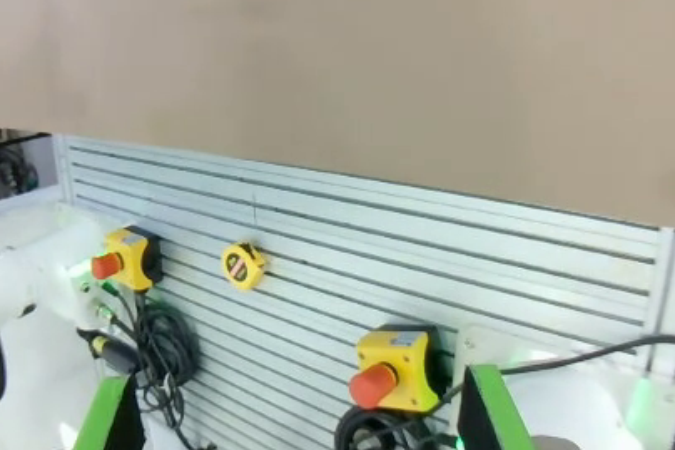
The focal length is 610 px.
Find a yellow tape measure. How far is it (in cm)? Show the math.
Location: (244, 265)
Endpoints: (229, 246), (256, 282)
Span in the image = sqrt((256 - 229)^2 + (282 - 246)^2) = 45 px
Physical span ≈ 5.9 cm
Depth = focal length * physical span / span in the image = 610 * 5.9 / 45 = 80.0 cm
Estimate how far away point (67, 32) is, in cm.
70.0
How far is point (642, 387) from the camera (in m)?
0.473
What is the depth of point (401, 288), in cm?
64.8
